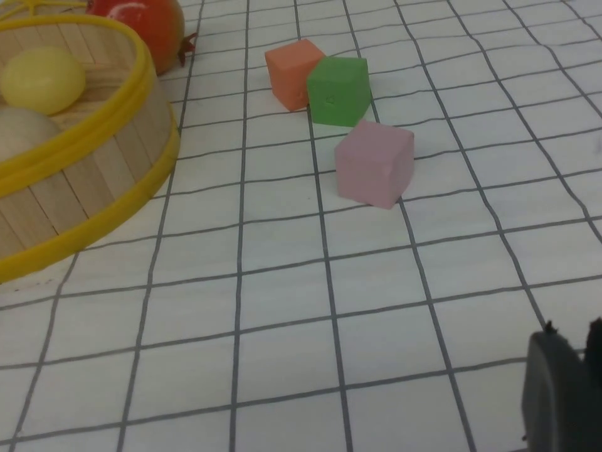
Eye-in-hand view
From this vantage point, how far off is the beige-white bun located at 4,135? I need it in inches.
12.2 inches
Say how far the point at 172,238 is from the yellow bun located at 42,79. I need it in inches.
5.6 inches
Not the pixel distance, the real one: how far is the beige-white bun located at 4,135 from the point at 333,167? I need it in inches.
7.2 inches
Which has the lower depth value, the point at 333,167 or the point at 299,405?
the point at 299,405
Taking 29 inches as the threshold, is the yellow bun located at 42,79 beyond it from the camera?
no
Which is further into the scene, the point at 516,336 or the point at 172,238?
the point at 172,238
Distance from the point at 512,326 to the point at 516,336? I need it in inches.
0.2 inches
